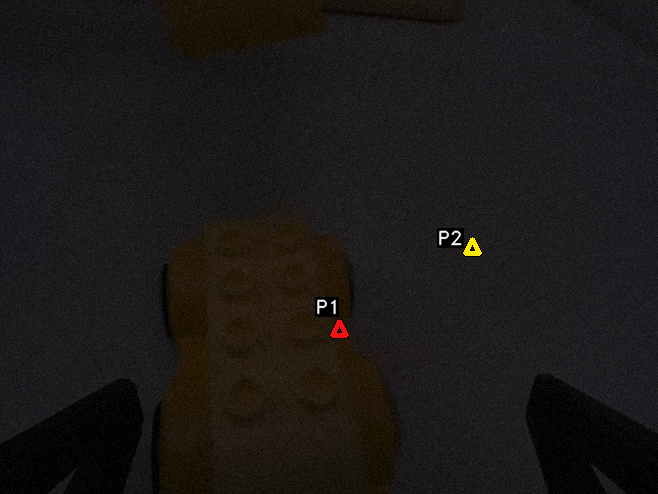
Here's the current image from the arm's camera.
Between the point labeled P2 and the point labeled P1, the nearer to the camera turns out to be the point labeled P1.
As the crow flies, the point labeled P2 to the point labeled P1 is 96 millimeters.
